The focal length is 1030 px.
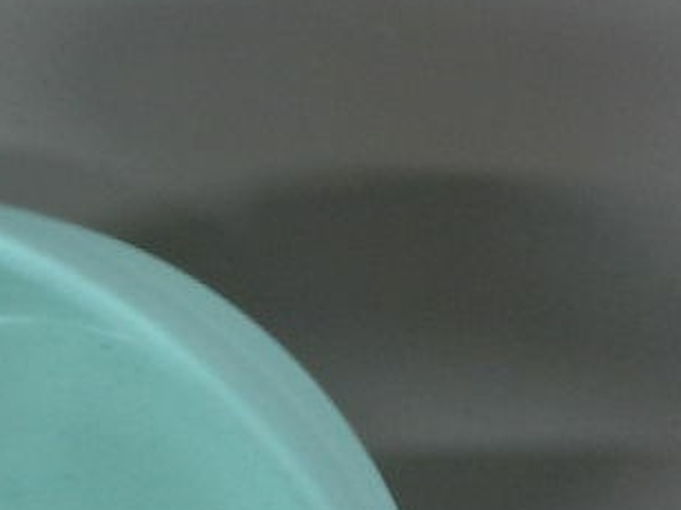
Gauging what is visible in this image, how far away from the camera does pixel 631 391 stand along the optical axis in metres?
0.189

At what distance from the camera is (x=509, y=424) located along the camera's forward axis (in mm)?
190

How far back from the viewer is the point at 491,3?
177 millimetres

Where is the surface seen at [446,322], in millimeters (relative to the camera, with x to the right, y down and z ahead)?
(19, 12, 186)

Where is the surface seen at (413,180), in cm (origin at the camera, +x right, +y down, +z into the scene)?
(1.3, -1.3, 18.2)

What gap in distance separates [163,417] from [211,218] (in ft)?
0.118

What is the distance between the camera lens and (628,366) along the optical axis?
7.40 inches

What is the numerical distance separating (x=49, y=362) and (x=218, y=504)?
37 mm

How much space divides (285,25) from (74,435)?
3.11 inches

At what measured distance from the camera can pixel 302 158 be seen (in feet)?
0.593

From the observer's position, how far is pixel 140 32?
0.177 m

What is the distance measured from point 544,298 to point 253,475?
0.199 feet

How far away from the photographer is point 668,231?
0.184m

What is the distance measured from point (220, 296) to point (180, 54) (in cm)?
4.3

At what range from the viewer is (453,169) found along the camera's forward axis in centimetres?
18.1

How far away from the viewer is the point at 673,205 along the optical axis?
18.3 centimetres

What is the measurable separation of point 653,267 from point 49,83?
0.111m

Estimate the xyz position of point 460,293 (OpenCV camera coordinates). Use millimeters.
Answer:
(22, 7, 185)
